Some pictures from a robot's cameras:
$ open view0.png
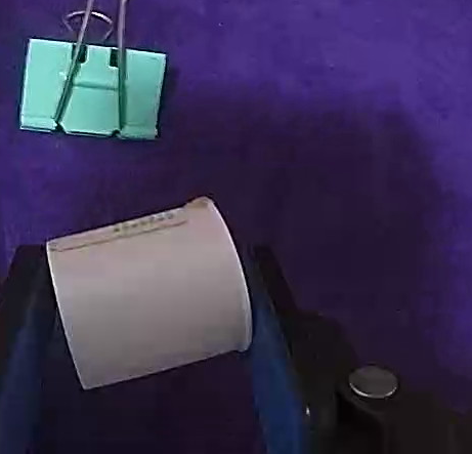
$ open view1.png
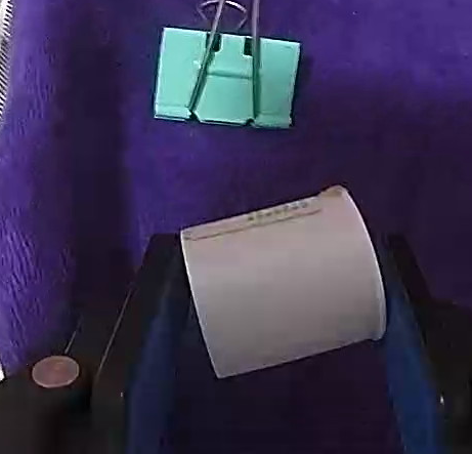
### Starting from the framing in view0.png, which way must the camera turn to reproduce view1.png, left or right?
left

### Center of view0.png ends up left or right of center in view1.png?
right

